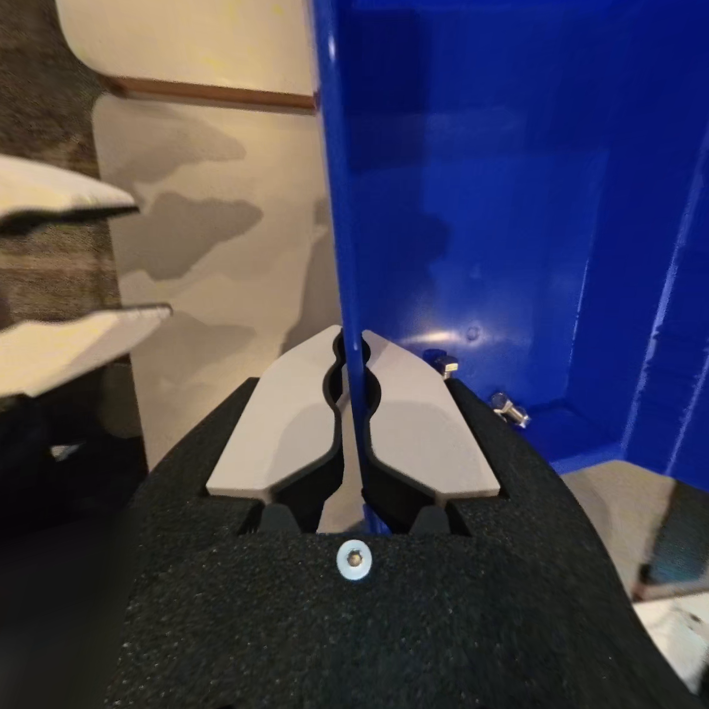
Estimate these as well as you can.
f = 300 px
What's the as-the-crow-flies distance from the spot at column 322, row 466 to the spot at column 394, row 422 (cm)? Digits only.

2.2

What's the as-the-crow-flies distance from the spot at column 456, row 278 to the spot at column 474, row 655 (cm)? Digits only.

18.3

What's the as-the-crow-flies distance from the spot at column 552, row 265 to the spot at column 86, row 400 (cm)? Digits only.

47.0

For this image, determine the depth of the spot at column 474, row 655. (Unit: cm) Digits only.

3.9

Please determine whether the spot at column 552, row 265 is closer to the camera than the spot at column 473, row 496.

no

What's the distance from my viewpoint to the spot at column 456, row 278 (cm)? Digits only.

19.1

